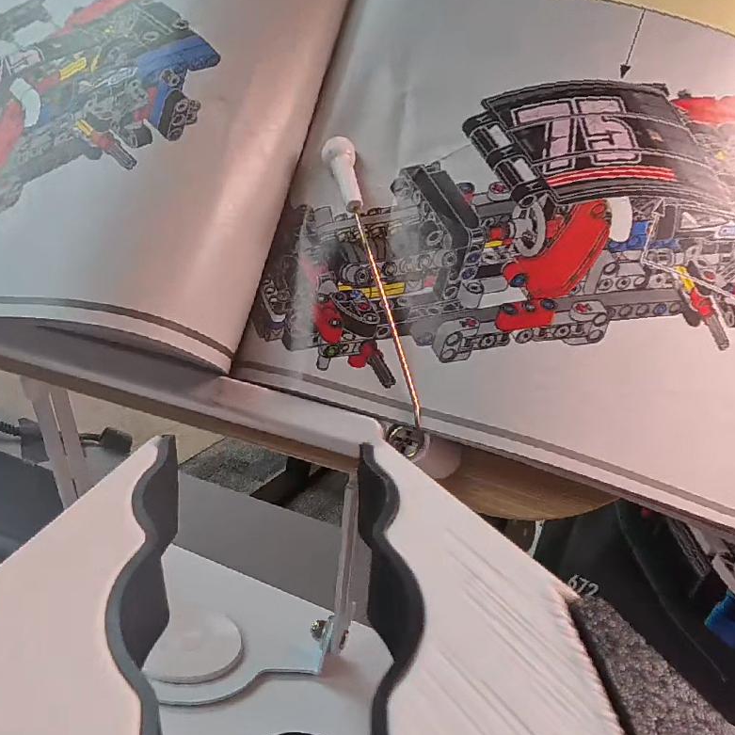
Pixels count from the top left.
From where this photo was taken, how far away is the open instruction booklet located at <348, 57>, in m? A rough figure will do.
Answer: 0.26 m
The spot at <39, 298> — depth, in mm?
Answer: 213 mm
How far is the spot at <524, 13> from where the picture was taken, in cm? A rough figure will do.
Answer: 25 cm
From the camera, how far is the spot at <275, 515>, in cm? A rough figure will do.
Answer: 52 cm
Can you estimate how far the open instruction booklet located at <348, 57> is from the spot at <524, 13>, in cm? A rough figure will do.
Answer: 5 cm
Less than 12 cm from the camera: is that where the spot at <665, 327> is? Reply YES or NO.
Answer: NO
